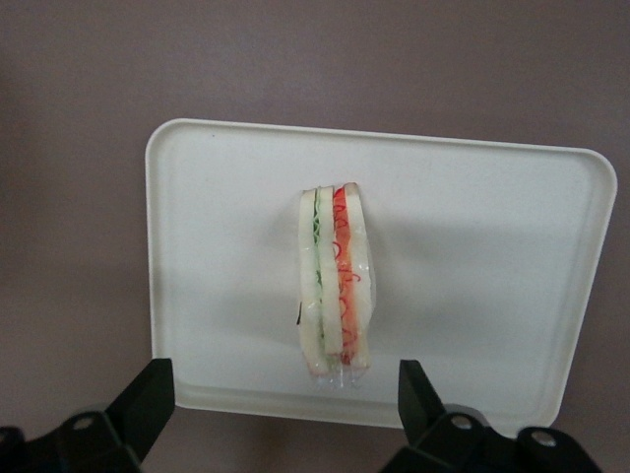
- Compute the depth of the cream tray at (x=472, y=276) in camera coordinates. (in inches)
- 12.9 inches
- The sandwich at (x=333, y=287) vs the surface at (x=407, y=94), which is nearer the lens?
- the sandwich at (x=333, y=287)
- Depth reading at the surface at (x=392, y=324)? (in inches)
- 13.5 inches
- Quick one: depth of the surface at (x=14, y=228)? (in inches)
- 13.4 inches
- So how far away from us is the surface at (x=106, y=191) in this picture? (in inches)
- 13.0 inches
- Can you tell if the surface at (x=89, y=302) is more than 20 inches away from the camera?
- nope
